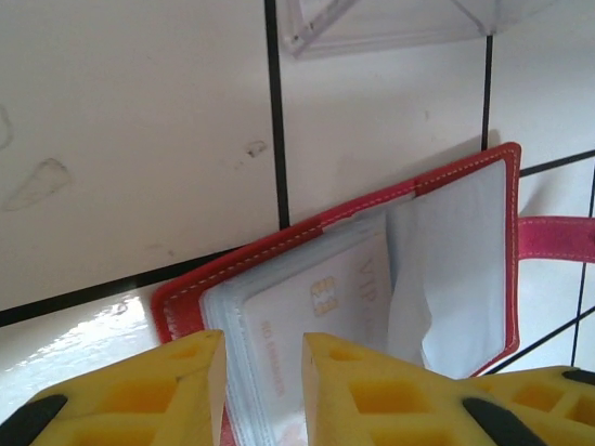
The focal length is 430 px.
Taken left-right from the claw, the wallet is located 5.1 cm to the right.
Moving straight along its axis, the tool tip reaches the level of the wallet after 5.8 cm.
